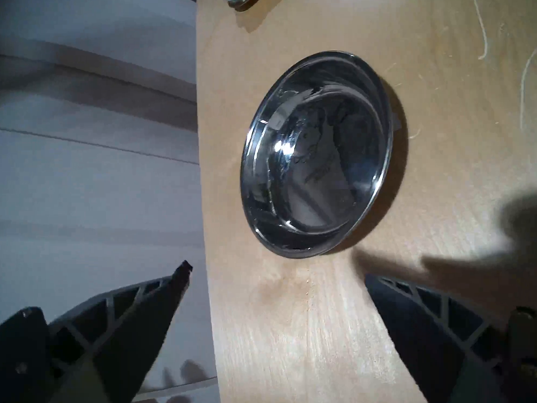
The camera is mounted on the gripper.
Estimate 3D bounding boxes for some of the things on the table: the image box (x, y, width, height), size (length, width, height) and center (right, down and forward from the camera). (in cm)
- shiny metal bowl: [240, 51, 153, 207], [18.9, 18.7, 3.8], [4.2, -4.7, 26.3] cm

